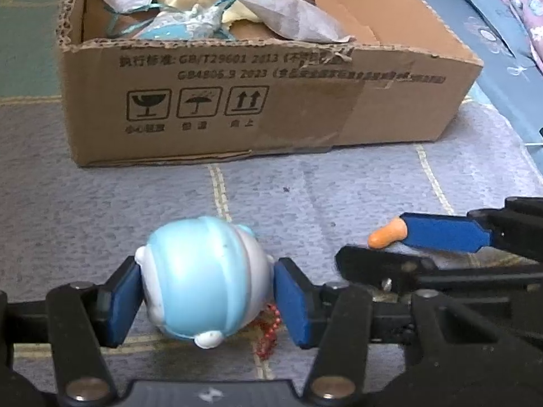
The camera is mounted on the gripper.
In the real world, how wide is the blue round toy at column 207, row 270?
The physical width of the blue round toy at column 207, row 270 comes out to 4 cm.

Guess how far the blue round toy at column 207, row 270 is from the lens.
From where the picture was taken, the blue round toy at column 207, row 270 is about 13 cm away.

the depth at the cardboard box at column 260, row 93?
In camera coordinates, the cardboard box at column 260, row 93 has a depth of 20 cm.

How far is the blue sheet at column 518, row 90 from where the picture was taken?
In camera coordinates, the blue sheet at column 518, row 90 has a depth of 66 cm.

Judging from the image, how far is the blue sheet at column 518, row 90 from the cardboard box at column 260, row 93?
Between the blue sheet at column 518, row 90 and the cardboard box at column 260, row 93, the distance is 76 cm.

